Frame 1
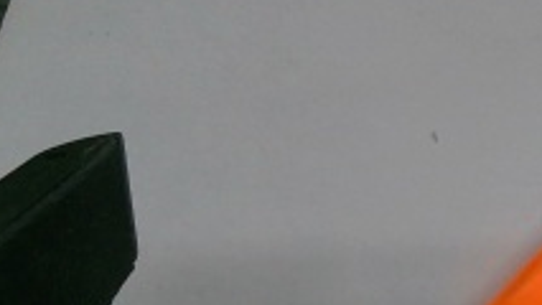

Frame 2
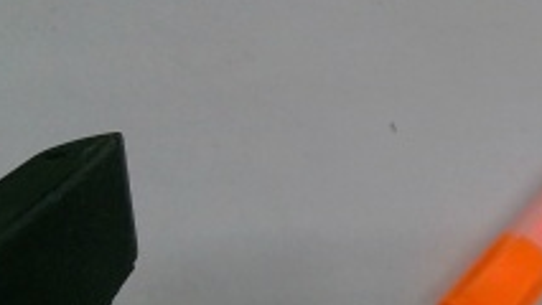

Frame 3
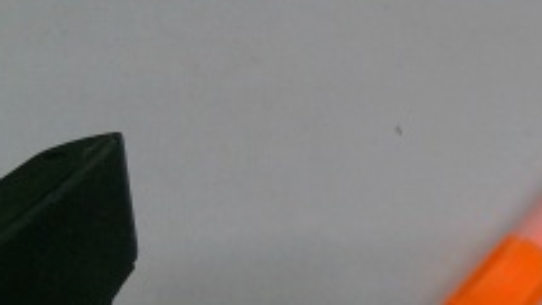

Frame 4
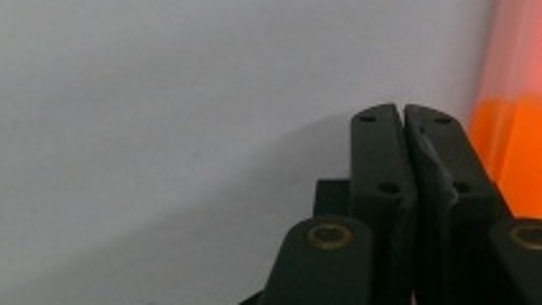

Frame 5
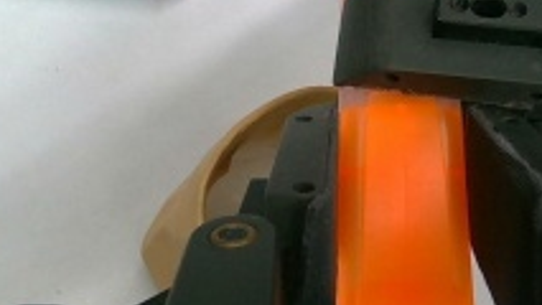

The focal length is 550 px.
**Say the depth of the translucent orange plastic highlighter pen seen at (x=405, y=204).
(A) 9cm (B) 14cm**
A

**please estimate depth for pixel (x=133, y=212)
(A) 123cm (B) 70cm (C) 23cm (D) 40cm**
C

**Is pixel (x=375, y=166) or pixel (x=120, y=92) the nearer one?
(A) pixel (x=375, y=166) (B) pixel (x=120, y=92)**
A

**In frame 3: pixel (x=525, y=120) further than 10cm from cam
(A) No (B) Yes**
B

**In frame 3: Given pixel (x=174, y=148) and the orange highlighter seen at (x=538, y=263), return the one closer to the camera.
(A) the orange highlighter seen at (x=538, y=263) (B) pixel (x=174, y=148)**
A

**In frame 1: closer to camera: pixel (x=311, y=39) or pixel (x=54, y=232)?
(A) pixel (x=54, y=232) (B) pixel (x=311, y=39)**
A

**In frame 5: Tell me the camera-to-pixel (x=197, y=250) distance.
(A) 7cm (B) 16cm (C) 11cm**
A

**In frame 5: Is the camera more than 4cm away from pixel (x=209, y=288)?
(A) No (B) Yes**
B

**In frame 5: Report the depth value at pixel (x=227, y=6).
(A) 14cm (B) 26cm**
B

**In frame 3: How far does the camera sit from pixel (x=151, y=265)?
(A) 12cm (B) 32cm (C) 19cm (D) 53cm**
C

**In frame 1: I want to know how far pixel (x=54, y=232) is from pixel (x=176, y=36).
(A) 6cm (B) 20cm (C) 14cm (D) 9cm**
B

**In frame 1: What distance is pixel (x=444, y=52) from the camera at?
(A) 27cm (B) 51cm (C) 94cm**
A

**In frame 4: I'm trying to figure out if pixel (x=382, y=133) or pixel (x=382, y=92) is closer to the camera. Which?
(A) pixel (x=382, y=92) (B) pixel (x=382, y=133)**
B

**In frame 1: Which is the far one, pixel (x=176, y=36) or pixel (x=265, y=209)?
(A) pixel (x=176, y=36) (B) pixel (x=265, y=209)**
A

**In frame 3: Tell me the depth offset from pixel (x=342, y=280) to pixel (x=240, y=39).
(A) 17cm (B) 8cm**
B

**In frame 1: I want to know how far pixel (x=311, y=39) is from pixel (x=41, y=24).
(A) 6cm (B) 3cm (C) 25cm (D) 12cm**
D

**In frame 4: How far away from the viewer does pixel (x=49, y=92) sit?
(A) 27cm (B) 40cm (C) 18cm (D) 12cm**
D

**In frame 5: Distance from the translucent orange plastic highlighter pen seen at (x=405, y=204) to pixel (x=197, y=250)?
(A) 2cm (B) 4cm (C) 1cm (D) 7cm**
B

